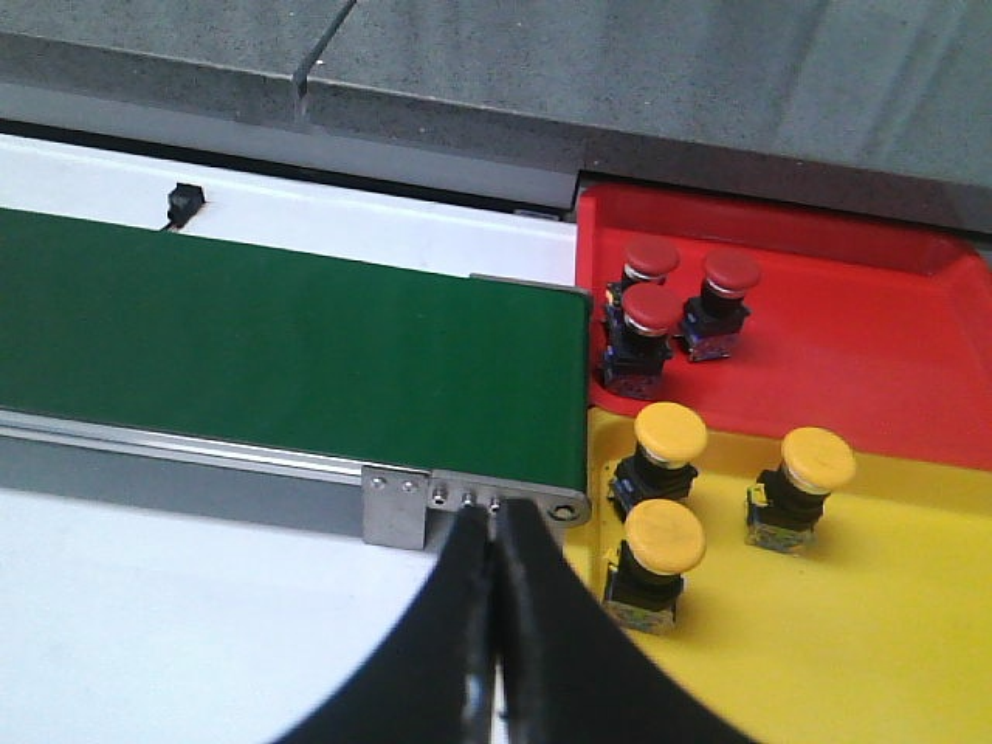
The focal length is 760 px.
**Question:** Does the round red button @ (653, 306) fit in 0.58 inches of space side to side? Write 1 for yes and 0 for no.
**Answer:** 0

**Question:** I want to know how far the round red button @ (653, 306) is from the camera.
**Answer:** roughly 460 millimetres

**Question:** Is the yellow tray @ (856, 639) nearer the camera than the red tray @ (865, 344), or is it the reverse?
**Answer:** the yellow tray

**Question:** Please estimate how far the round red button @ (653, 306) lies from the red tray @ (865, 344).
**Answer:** roughly 210 millimetres

